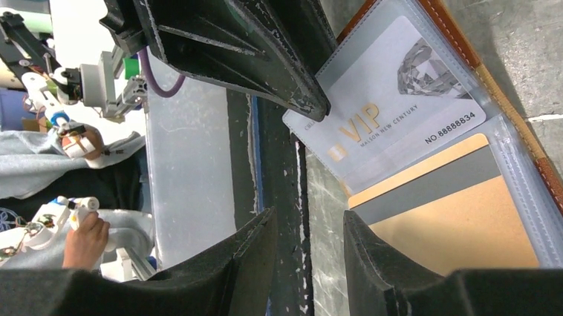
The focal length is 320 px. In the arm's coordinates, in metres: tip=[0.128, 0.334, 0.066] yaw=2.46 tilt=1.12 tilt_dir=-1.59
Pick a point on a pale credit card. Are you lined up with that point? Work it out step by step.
Pale credit card: at (405, 107)
Where the gripper would land if lowered vertically: (368, 207)
Gap right in the picture ≈ 0.029 m
Gap up in the picture ≈ 0.050 m
Picture right, in the arm's axes = (cos(yaw), sin(yaw)) = (cos(2.46), sin(2.46)) = (-0.777, 0.630)
Picture up, in the arm's axes = (-sin(yaw), cos(yaw)) = (-0.630, -0.777)
Move = gap right × picture right + gap up × picture up = 0.029 × (-0.777, 0.630) + 0.050 × (-0.630, -0.777) = (-0.054, -0.021) m
Goal = tip + move = (0.128, 0.334) + (-0.054, -0.021) = (0.074, 0.313) m
Length of the move = √((-0.054)² + (-0.021)²) = 0.058 m
Lined up (within 0.02 m)? 0.058 ≥ 0.02, so no
